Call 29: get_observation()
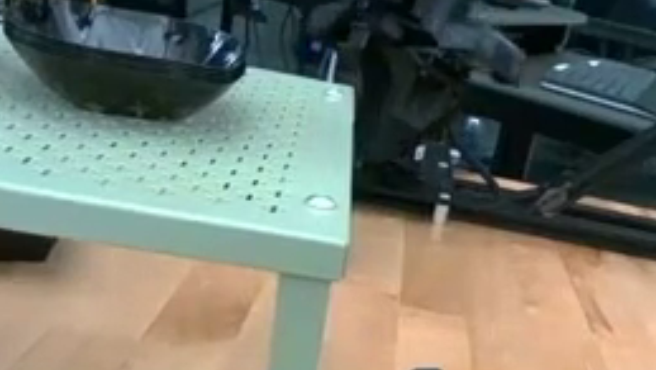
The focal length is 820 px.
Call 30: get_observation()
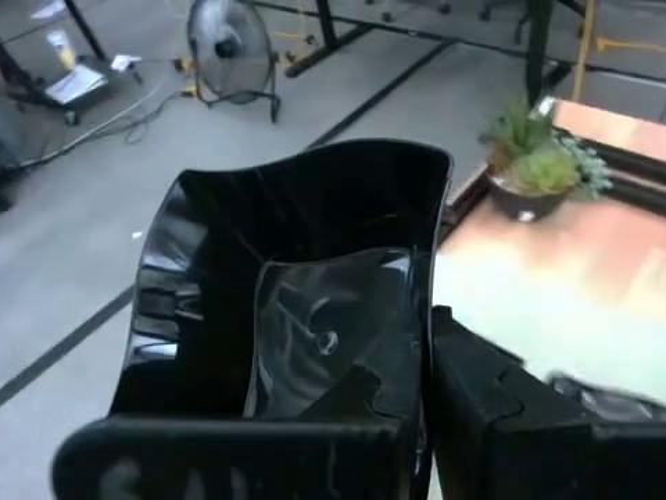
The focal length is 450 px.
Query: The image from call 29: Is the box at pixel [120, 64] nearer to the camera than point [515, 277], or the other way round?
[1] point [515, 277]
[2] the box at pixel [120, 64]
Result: [2] the box at pixel [120, 64]
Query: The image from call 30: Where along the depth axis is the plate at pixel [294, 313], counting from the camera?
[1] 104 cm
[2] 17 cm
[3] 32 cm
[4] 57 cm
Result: [2] 17 cm
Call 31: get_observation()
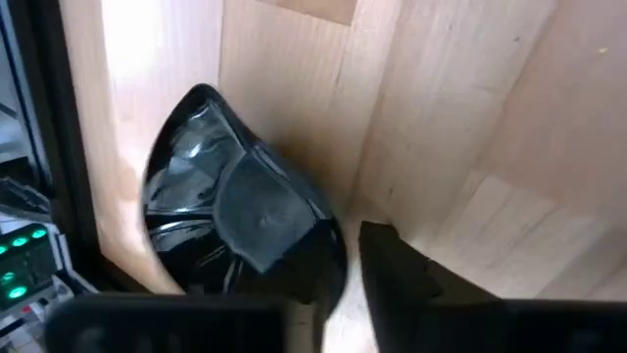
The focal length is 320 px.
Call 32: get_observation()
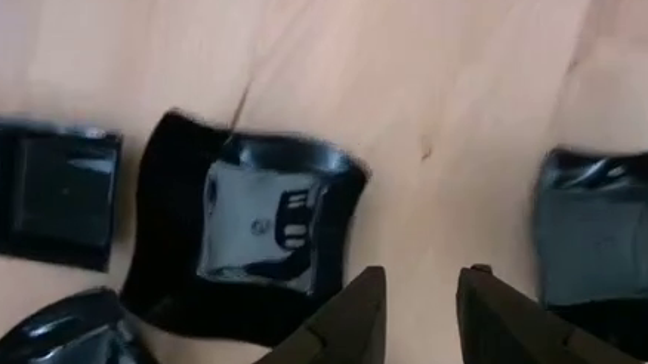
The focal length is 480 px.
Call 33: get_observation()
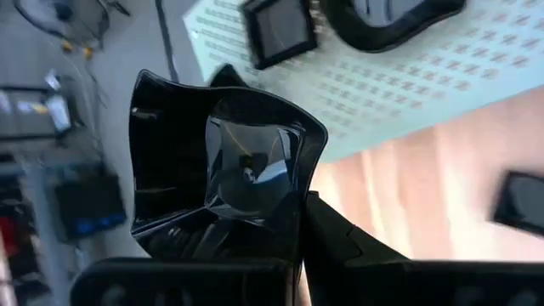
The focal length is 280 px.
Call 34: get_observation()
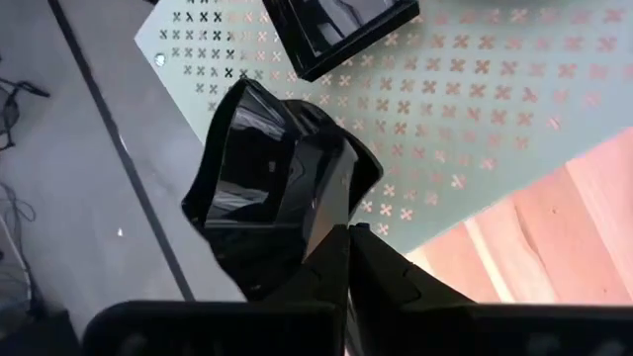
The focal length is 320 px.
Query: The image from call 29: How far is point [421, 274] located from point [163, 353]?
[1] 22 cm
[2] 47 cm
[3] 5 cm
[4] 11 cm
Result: [1] 22 cm
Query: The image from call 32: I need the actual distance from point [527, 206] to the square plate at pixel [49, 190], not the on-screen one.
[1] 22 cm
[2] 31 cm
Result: [1] 22 cm
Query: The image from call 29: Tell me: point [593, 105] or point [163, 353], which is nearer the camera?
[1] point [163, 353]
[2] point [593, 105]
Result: [1] point [163, 353]
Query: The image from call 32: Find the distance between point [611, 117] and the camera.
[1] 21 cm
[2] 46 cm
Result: [1] 21 cm
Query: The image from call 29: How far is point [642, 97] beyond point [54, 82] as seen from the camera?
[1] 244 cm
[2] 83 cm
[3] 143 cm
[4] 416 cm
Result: [2] 83 cm
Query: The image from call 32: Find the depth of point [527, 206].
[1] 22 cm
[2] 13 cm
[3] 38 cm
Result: [1] 22 cm
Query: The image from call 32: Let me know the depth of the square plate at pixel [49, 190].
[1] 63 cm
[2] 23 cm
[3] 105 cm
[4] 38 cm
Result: [2] 23 cm
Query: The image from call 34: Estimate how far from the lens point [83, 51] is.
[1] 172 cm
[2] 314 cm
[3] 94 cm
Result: [1] 172 cm
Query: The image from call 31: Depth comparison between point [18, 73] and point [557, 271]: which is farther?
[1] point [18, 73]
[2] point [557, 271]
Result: [1] point [18, 73]
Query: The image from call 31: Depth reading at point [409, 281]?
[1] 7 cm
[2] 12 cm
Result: [1] 7 cm
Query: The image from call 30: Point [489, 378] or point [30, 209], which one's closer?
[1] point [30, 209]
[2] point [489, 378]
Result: [2] point [489, 378]
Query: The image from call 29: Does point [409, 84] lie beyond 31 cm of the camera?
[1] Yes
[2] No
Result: [1] Yes
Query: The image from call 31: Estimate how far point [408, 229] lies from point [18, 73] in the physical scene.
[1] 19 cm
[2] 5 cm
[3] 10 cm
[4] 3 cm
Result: [1] 19 cm
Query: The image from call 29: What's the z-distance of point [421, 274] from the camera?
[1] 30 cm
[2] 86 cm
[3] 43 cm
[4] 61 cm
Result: [4] 61 cm
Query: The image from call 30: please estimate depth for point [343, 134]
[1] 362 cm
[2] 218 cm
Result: [2] 218 cm
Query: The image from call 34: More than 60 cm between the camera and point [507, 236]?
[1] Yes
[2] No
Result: [2] No
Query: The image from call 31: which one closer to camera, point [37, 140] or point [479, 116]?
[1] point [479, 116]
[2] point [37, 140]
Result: [1] point [479, 116]
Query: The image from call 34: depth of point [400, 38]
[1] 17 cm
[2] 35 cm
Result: [1] 17 cm
